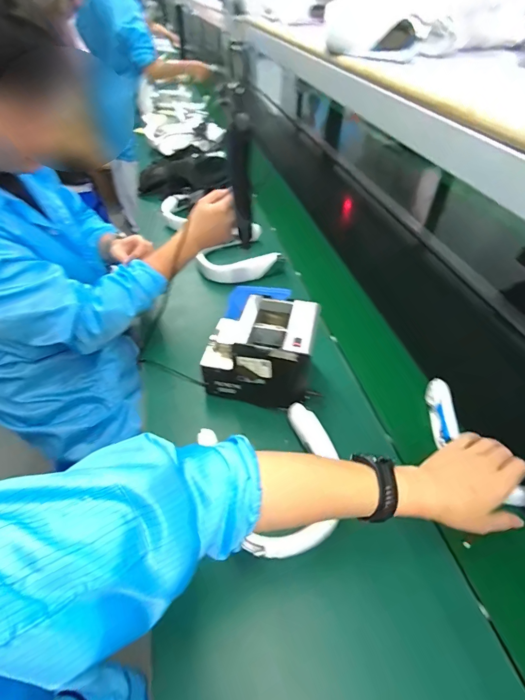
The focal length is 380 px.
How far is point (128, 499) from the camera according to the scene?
0.916 ft

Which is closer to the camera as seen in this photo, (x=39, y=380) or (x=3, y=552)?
(x=3, y=552)

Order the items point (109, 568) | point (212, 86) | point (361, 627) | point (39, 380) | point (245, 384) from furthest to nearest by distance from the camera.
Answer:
1. point (212, 86)
2. point (39, 380)
3. point (361, 627)
4. point (245, 384)
5. point (109, 568)

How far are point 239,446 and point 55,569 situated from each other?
0.185m

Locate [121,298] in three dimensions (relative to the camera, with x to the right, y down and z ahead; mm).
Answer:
(-260, -95, 690)

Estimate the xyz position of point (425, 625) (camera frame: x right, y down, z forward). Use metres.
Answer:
(0.287, 0.486, 0.663)

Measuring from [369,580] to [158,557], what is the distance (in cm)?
64.6

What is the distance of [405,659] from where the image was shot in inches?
25.30

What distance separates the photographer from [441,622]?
654 mm

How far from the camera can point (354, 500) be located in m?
0.395

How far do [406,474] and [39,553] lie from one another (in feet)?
1.245

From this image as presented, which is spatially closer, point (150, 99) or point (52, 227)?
point (52, 227)

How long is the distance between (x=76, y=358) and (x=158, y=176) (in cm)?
76.0

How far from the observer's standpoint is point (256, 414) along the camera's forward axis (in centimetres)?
67.8

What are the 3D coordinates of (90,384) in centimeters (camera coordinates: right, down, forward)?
(-38.9, 7.8, 85.3)

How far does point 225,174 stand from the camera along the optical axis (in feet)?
4.054

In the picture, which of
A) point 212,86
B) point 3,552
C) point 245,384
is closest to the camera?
point 3,552

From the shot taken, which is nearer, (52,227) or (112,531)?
(112,531)

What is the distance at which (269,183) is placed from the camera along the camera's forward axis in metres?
1.234

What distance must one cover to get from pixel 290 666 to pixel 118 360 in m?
0.713

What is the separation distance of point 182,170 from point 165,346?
0.766 m

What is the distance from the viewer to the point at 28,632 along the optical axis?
0.658 ft

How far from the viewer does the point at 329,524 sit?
1.603 ft
